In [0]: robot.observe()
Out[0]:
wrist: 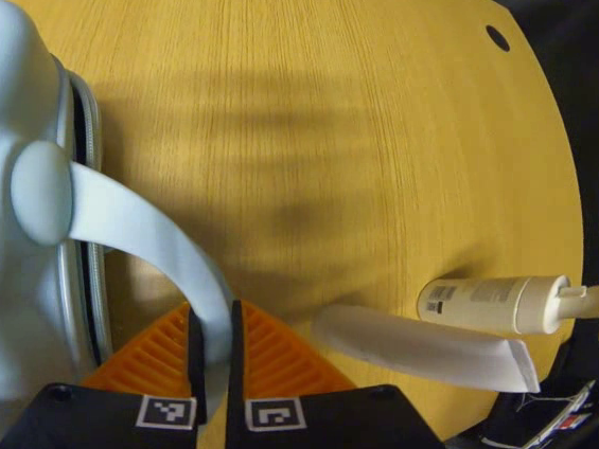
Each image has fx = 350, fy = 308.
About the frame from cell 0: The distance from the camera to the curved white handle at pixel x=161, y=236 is 11.9 centimetres.
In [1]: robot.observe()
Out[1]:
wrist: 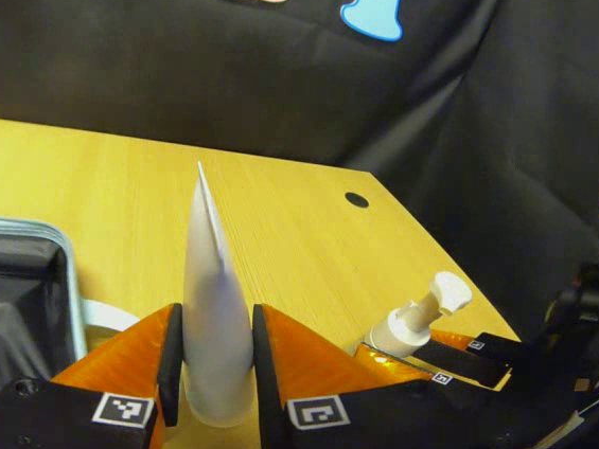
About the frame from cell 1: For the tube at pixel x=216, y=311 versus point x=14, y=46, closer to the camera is the tube at pixel x=216, y=311.
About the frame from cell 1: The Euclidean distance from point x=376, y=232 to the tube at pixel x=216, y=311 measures 53.0 centimetres.
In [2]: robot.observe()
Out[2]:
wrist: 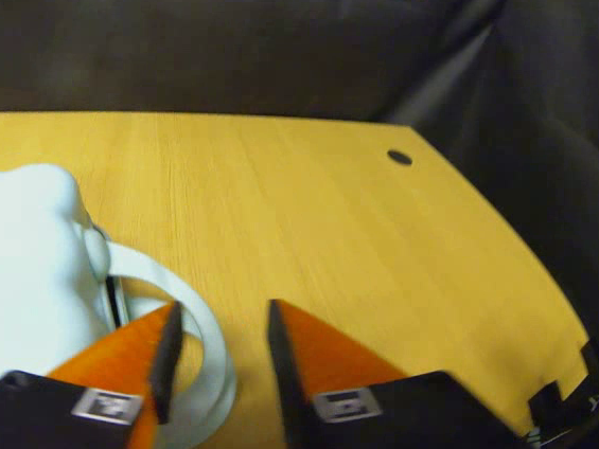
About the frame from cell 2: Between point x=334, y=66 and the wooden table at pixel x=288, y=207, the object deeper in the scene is point x=334, y=66.
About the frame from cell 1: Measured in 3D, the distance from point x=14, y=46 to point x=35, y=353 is 53.3 centimetres.
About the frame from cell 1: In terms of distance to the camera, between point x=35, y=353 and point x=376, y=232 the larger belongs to point x=376, y=232.
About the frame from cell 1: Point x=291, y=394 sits 8.4 centimetres from the camera.
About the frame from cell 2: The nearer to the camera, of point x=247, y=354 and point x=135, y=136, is point x=247, y=354.
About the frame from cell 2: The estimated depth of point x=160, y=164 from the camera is 44.2 centimetres.
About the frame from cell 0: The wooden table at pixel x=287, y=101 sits 26.0 centimetres from the camera.
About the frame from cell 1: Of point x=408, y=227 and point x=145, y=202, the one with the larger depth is point x=408, y=227.
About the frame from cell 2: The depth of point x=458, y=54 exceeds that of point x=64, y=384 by 57.3 centimetres.
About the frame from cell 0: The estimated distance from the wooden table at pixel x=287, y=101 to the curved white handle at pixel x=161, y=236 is 19.0 centimetres.
